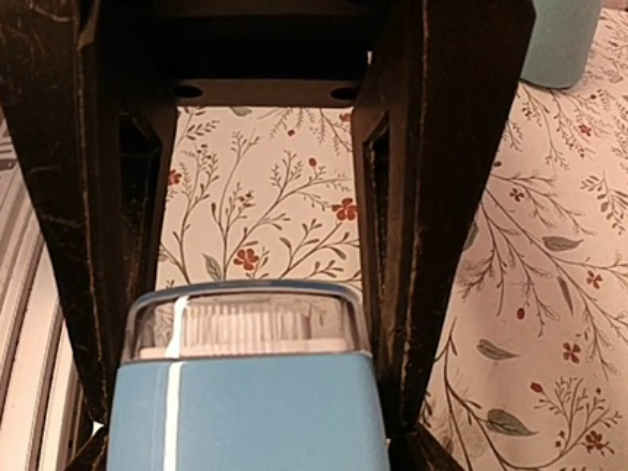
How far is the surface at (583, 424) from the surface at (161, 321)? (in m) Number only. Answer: 0.274
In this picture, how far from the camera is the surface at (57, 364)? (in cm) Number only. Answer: 26.1
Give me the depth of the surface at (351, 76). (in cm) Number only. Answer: 11.5
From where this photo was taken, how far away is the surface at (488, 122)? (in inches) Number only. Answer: 2.9
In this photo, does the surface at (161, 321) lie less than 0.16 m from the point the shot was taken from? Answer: yep
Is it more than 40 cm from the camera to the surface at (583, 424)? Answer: nope
